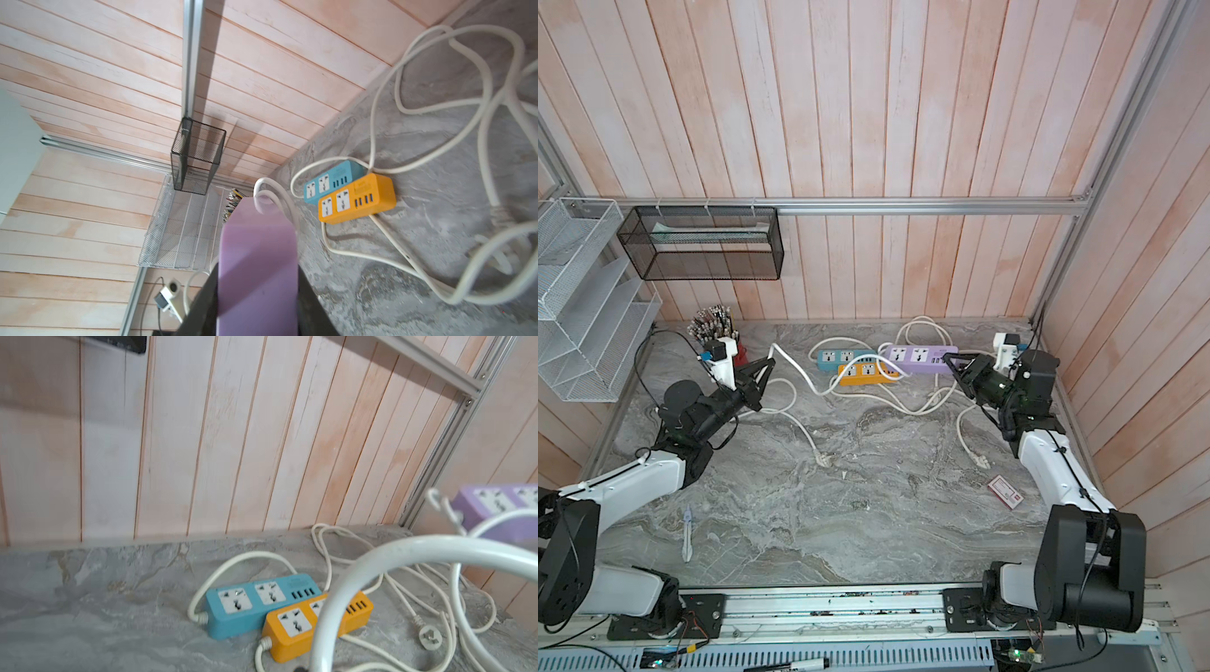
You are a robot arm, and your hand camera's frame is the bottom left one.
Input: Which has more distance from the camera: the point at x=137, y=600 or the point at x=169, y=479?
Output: The point at x=169, y=479
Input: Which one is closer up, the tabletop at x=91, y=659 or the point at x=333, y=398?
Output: The tabletop at x=91, y=659
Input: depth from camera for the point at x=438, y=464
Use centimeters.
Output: 73.5 cm
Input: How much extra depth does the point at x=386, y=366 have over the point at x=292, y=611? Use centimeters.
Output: 18.6 cm
